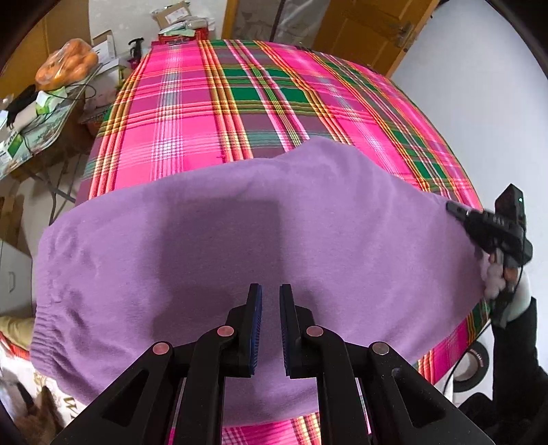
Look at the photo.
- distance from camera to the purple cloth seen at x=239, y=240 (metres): 0.155
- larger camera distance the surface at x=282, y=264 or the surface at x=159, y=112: surface at x=159, y=112
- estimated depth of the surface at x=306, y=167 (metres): 0.189
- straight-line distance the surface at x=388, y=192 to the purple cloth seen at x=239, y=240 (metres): 0.169
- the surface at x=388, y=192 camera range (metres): 0.207
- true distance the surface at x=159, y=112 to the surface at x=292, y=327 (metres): 0.271
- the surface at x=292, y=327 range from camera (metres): 0.081
